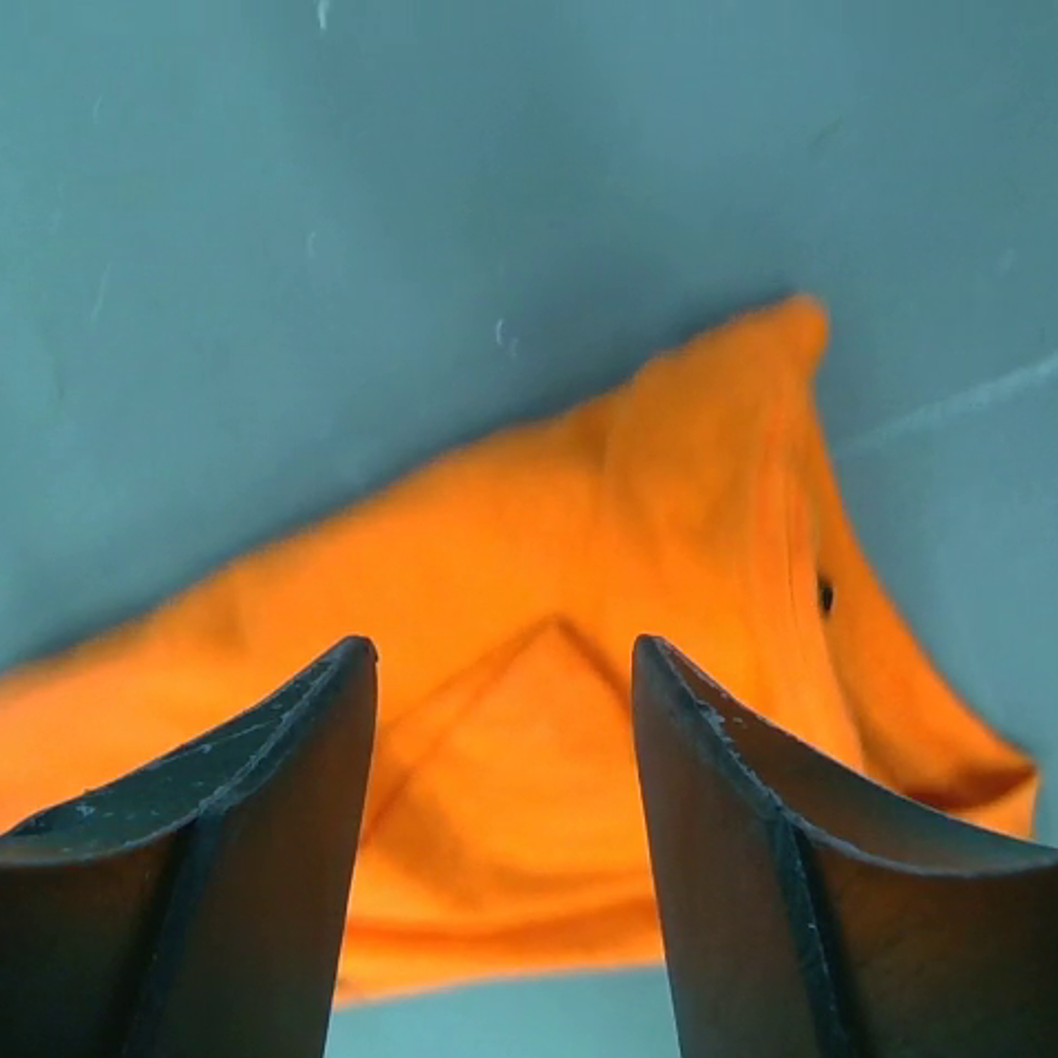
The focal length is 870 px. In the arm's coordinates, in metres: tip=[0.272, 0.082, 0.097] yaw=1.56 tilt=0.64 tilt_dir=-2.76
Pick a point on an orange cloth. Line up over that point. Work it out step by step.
Orange cloth: pixel (672, 509)
Where the gripper would land: (573, 557)
Offset right in the picture ≈ 0.024 m
Offset up in the picture ≈ 0.016 m
Picture right, in the arm's axes = (cos(yaw), sin(yaw)) = (cos(1.56), sin(1.56)) = (0.011, 1.000)
Picture up, in the arm's axes = (-sin(yaw), cos(yaw)) = (-1.000, 0.011)
Move = offset right × picture right + offset up × picture up = 0.024 × (0.011, 1.000) + 0.016 × (-1.000, 0.011) = (-0.016, 0.024) m
Goal = tip + move = (0.272, 0.082) + (-0.016, 0.024) = (0.256, 0.106) m
Length of the move = √((-0.016)² + 0.024²) = 0.029 m
Lined up already (within 0.02 m)? 0.029 ≥ 0.02, so no
